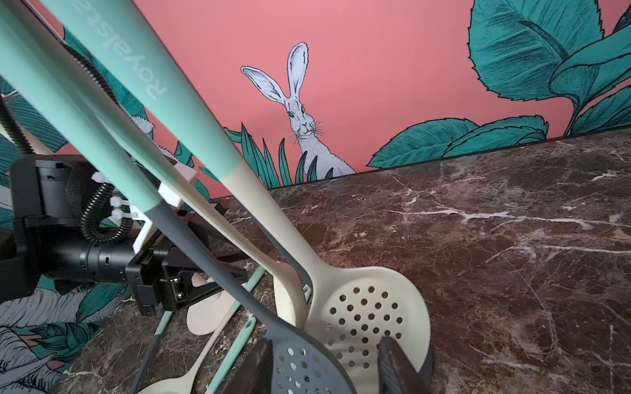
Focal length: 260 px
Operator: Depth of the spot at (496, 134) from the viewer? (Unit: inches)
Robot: 19.0 in
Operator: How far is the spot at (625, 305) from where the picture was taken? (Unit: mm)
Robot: 245 mm
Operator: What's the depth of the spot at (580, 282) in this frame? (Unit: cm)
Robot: 27.5 cm
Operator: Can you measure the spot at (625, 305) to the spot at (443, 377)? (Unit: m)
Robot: 0.192 m
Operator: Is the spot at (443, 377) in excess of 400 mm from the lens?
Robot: no
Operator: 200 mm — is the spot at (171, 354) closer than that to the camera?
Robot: no
